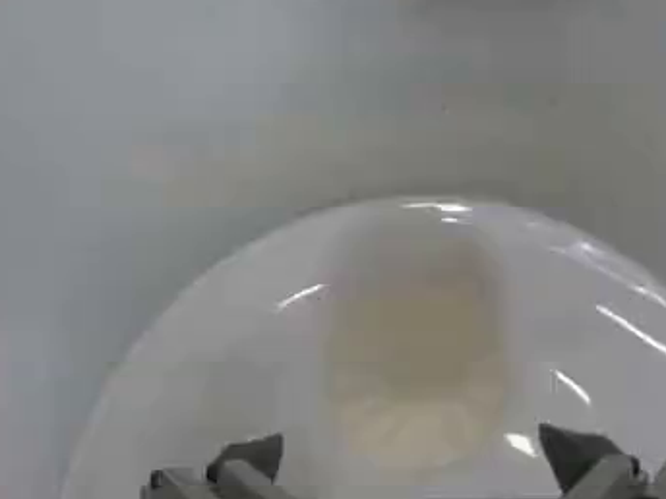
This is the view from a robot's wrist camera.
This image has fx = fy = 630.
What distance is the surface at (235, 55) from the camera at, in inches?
11.9 inches
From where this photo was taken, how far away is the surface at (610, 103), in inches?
11.7 inches
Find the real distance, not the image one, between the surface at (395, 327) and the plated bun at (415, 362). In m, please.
0.019 meters
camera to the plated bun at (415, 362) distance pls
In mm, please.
284 millimeters
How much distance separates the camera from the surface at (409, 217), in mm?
270 millimeters
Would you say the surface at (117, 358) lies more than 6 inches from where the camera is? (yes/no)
Yes
